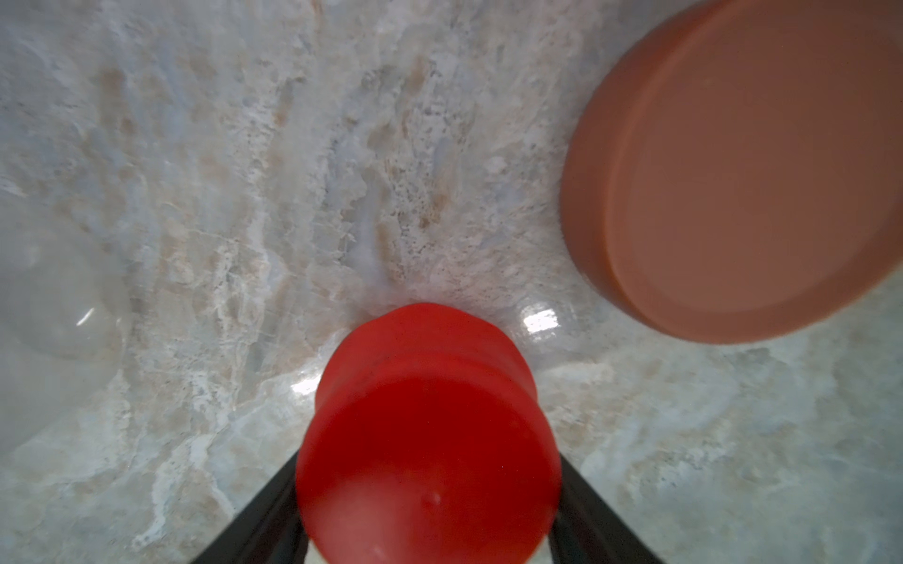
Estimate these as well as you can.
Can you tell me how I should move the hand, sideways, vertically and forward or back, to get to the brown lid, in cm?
Travel 7.1 centimeters to the right, 7.4 centimeters up and 1.5 centimeters forward.
